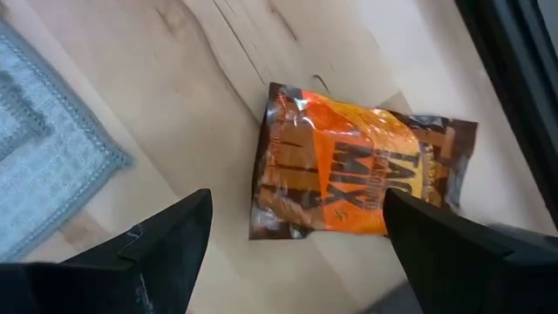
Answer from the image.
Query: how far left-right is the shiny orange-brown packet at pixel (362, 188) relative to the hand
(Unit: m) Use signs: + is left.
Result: -0.032
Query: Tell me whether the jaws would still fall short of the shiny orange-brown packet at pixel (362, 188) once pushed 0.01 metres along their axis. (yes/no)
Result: yes
